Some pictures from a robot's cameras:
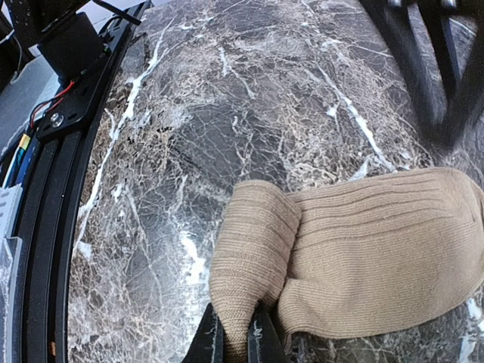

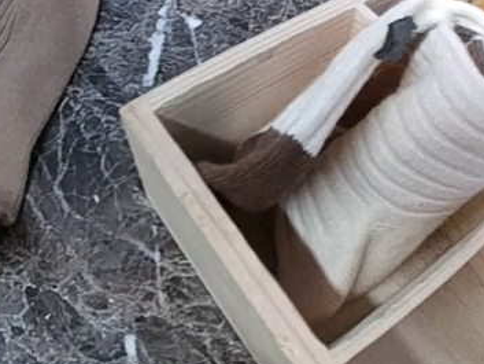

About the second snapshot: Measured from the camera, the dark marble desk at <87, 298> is 5.7 inches away.
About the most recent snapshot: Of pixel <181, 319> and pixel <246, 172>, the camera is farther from pixel <181, 319>.
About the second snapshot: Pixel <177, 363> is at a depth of 5.4 inches.
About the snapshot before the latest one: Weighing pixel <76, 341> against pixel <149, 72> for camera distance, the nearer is pixel <76, 341>.
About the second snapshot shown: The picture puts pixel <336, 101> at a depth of 3.8 inches.
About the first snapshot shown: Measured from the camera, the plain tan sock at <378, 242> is 3.9 inches away.
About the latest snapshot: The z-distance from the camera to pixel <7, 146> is 6.5 inches.
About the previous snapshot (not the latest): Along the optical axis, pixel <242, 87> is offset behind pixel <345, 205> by 2.5 inches.
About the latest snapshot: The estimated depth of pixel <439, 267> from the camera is 4.0 inches.
